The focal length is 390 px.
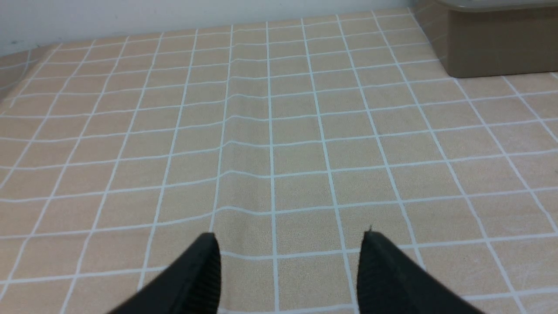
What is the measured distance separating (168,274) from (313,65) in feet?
1.27

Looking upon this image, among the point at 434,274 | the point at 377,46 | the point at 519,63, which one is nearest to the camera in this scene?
the point at 434,274

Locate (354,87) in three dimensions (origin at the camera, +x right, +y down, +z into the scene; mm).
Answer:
(76, -78, 407)

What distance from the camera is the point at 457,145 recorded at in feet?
1.09

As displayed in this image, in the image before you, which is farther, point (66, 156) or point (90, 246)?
point (66, 156)

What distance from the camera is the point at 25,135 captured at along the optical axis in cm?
39.2

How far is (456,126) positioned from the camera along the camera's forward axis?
0.35 meters

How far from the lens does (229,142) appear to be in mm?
358

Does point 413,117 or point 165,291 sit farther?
point 413,117

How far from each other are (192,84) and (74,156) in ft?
0.47

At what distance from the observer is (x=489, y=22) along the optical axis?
33.7 centimetres

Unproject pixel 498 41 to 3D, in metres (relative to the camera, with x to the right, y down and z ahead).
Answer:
(0.196, -0.109, 0.356)

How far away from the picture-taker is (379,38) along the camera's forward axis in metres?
0.48

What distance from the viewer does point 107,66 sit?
481 mm

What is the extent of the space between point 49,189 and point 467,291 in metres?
0.33

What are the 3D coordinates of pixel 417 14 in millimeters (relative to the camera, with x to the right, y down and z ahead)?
(170, -183, 490)

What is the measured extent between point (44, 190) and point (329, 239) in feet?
0.80

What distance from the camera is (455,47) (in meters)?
0.37

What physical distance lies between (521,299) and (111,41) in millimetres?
534

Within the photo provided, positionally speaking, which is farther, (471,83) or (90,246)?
(471,83)

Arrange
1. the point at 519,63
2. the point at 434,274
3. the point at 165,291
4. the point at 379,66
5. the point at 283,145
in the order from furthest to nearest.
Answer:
1. the point at 379,66
2. the point at 519,63
3. the point at 283,145
4. the point at 434,274
5. the point at 165,291

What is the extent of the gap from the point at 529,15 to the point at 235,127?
27.1 cm

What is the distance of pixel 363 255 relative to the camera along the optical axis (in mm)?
112
